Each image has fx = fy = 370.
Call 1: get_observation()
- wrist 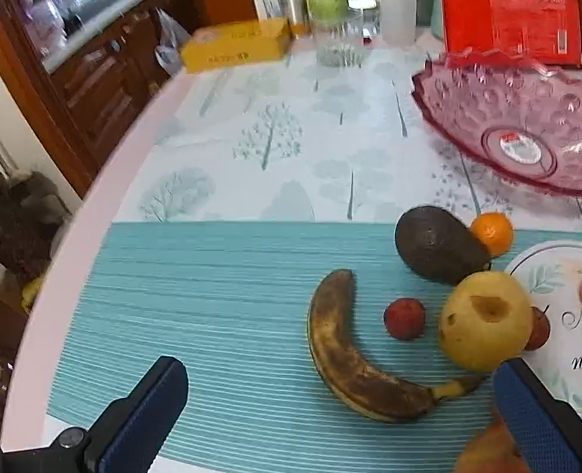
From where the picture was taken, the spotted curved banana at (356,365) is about 233 millimetres away.
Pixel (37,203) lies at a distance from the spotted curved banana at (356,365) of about 1428 millimetres.
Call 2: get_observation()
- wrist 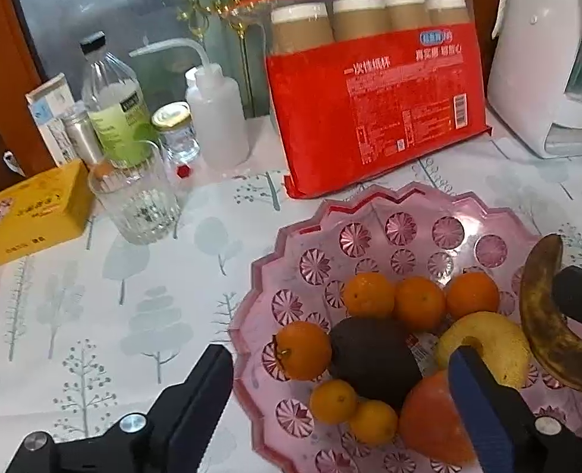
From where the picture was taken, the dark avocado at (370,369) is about 226 millimetres away.
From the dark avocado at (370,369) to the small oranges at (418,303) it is 73 millimetres.
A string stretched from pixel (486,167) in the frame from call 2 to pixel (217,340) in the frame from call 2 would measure 378 millimetres.
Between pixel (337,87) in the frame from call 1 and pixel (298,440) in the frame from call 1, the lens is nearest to pixel (298,440) in the frame from call 1.
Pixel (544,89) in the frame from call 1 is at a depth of 374 millimetres.
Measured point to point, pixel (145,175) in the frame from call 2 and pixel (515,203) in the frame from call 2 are 411 millimetres apart.
